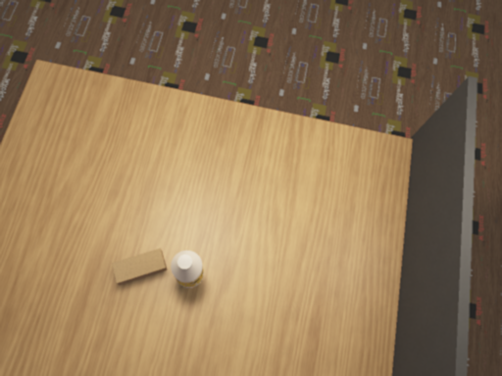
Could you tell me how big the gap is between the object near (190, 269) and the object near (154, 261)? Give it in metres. 0.020
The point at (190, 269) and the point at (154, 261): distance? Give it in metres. 0.144
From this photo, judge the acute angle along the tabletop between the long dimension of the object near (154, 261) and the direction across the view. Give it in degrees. 19
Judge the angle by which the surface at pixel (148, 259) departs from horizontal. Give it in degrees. 0
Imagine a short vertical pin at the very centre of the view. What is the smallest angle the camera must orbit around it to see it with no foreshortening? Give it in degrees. 71
